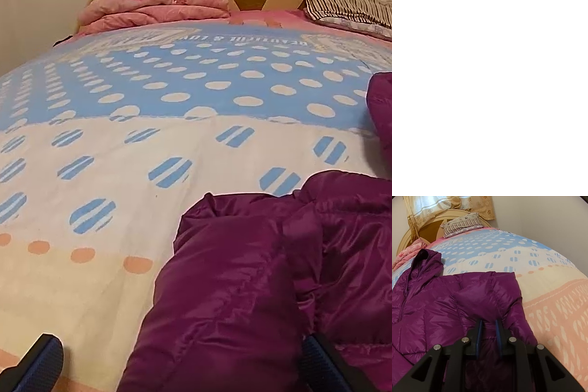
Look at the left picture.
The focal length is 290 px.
<question>distance between the surface at x=337, y=117 and the surface at x=78, y=239? Answer in a sentence.</question>
<answer>I'd say 10 in.</answer>
<question>I'd like the distance from the camera to the pink folded blanket located at x=159, y=4. Answer in a sentence.</question>
<answer>I'd say 37 in.</answer>
<question>The quilt located at x=44, y=191 is how far from the pink folded blanket located at x=159, y=4? Answer in a sentence.</question>
<answer>The distance is about 40 in.</answer>
<question>Need depth of the quilt located at x=44, y=191 from the camera. Tell me briefly.</question>
<answer>Estimated at 8 in.</answer>
<question>Does the surface at x=78, y=239 appear deeper in the image than the surface at x=277, y=356? Return a boolean.</question>
<answer>true</answer>
<question>camera to the surface at x=29, y=110 distance pls
Tell me briefly.</question>
<answer>Maybe 14 in.</answer>
<question>camera to the surface at x=54, y=36 distance pls
Answer in a sentence.</question>
<answer>I'd say 60 in.</answer>
